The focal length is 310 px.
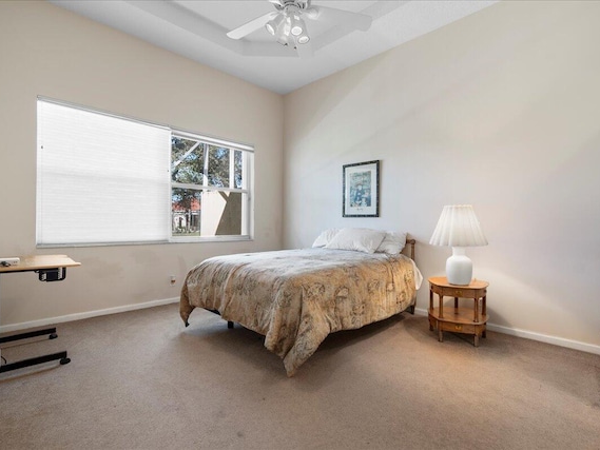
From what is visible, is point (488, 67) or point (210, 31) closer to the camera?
point (488, 67)

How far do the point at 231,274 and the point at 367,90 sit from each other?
2920 millimetres

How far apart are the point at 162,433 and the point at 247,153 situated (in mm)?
3936

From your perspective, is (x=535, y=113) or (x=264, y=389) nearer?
(x=264, y=389)

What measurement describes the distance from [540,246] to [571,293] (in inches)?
17.1

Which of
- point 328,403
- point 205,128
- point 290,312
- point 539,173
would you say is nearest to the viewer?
point 328,403

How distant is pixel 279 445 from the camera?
1.41 m

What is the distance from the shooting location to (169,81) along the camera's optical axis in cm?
387

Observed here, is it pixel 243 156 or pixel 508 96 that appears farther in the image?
pixel 243 156

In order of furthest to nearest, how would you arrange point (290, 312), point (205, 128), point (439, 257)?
point (205, 128) → point (439, 257) → point (290, 312)

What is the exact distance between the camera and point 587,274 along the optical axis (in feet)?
7.87

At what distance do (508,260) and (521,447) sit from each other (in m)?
1.85

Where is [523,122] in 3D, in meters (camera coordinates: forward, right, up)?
(2.71, 2.01, 0.92)

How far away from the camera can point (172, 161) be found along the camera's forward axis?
4.03m

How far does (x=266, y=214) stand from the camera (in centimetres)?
494

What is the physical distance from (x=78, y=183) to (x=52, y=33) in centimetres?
145

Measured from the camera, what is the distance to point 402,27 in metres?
3.29

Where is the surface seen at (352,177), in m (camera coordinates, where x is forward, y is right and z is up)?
(4.09, 0.71, 0.63)

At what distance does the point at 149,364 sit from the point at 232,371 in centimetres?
63

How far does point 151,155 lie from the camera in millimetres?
3808

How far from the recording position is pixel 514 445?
1.38 m

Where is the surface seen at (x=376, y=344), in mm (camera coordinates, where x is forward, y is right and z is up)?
(2581, 652, -1005)

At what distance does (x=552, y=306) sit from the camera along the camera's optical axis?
2.57 m
